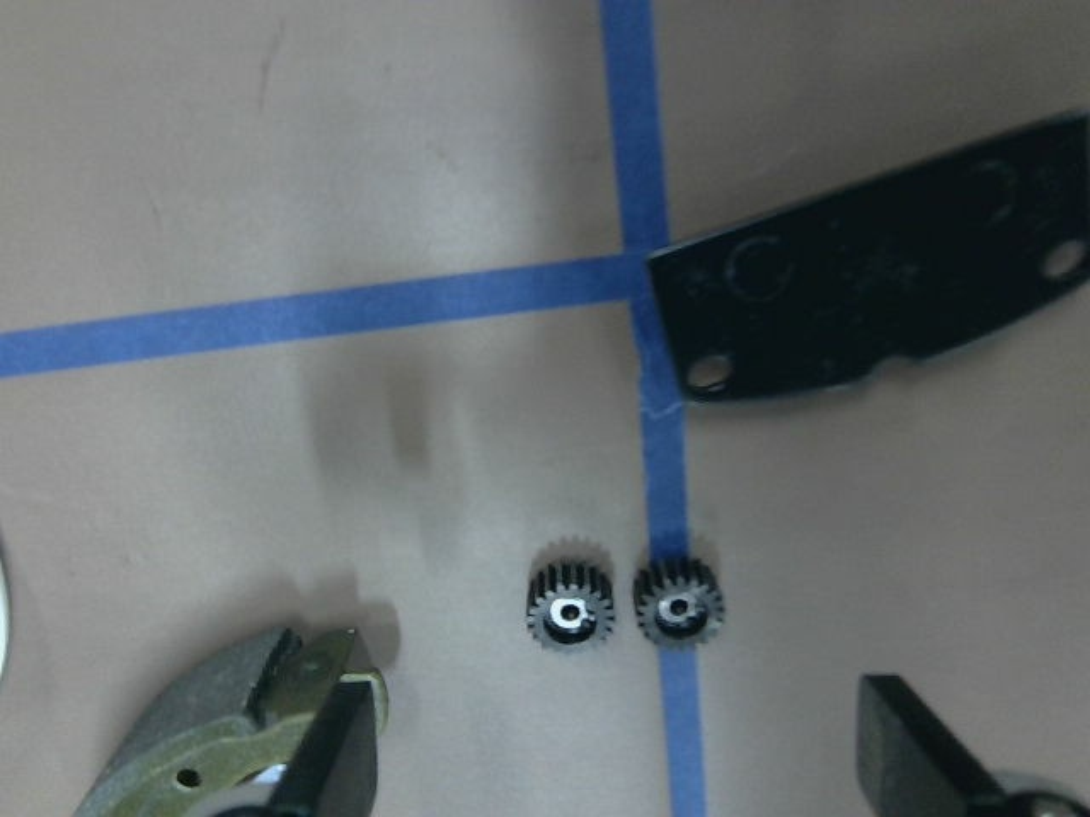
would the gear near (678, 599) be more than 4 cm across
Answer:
No
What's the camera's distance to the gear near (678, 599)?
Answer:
19.4 cm
